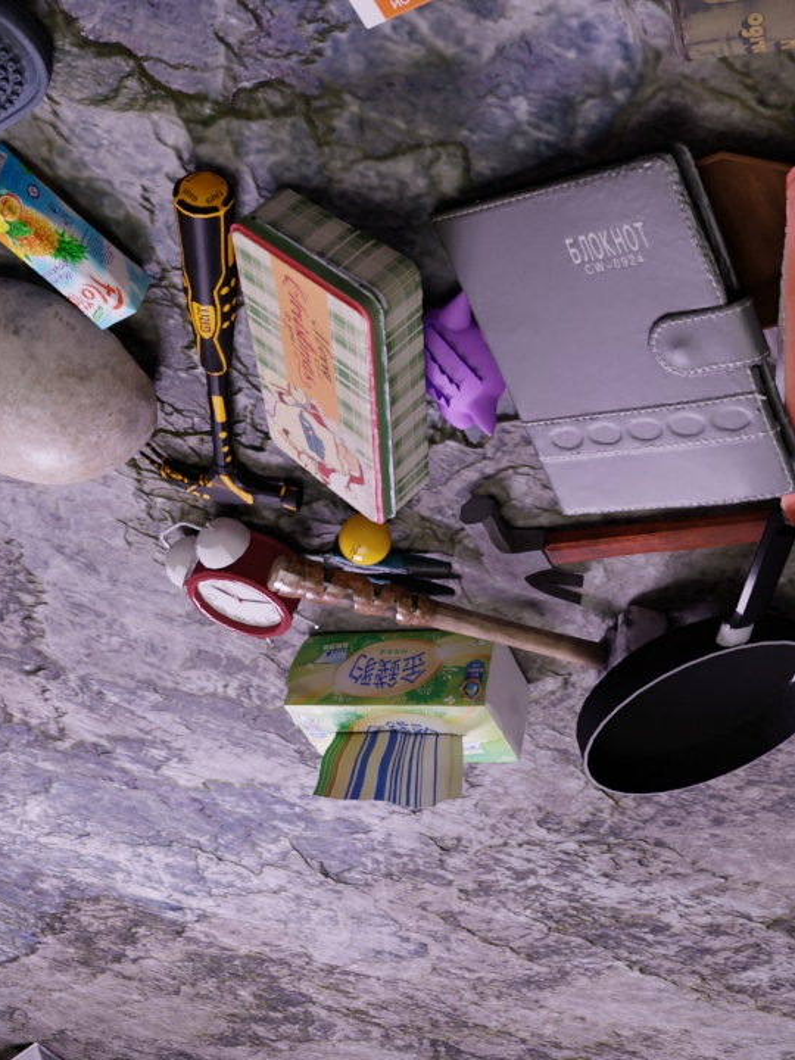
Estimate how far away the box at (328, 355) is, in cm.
82.8
